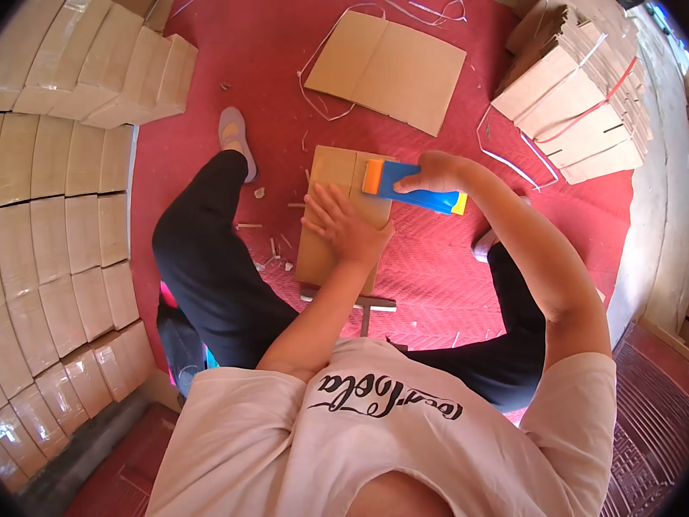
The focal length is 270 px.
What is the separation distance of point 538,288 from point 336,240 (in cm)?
31.1

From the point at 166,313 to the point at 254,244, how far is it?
0.34 metres

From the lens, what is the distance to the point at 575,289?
0.626ft

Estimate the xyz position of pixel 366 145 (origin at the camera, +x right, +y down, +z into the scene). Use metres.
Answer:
(0.059, -0.297, 0.650)

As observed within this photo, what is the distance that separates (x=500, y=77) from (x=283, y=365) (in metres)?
0.91

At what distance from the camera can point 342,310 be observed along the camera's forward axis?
0.36m

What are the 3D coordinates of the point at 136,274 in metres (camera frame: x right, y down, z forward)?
(-0.813, 0.063, 0.797)

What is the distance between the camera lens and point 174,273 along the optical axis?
0.30m

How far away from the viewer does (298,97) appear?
62.9 cm

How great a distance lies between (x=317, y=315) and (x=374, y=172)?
0.757 feet

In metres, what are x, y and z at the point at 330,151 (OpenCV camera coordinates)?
(-0.024, -0.184, 0.429)

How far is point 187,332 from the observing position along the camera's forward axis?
18.95 inches

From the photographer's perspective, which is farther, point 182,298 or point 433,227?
point 433,227

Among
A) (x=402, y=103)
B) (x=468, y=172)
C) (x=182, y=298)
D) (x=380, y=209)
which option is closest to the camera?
(x=468, y=172)

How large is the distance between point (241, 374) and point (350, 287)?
0.20m

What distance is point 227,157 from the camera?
1.814 ft

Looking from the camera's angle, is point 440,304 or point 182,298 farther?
point 440,304

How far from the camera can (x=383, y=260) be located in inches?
28.30

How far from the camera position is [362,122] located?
2.094 ft

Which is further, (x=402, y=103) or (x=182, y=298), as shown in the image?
(x=402, y=103)

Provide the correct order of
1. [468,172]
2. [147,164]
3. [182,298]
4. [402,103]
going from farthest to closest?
[147,164] > [402,103] > [182,298] > [468,172]

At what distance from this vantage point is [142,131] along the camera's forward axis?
671mm

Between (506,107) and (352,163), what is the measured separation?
0.54 meters
